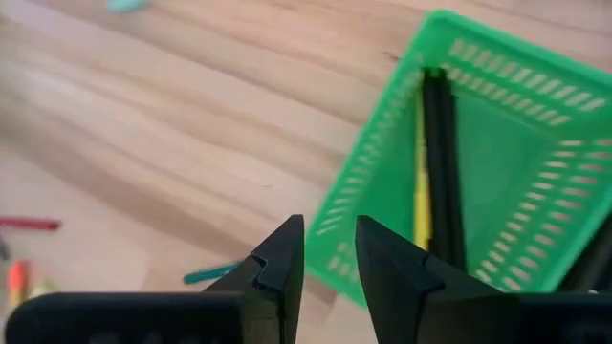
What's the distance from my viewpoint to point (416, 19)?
Looks like 20.9 cm.
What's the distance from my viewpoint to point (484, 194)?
Looks like 19.7 cm.
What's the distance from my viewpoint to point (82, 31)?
Looks like 27.6 cm.
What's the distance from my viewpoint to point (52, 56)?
Looks like 28.5 cm.
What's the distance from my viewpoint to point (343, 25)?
Looks like 22.0 cm.
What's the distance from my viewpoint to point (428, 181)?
Looks like 18.9 cm.
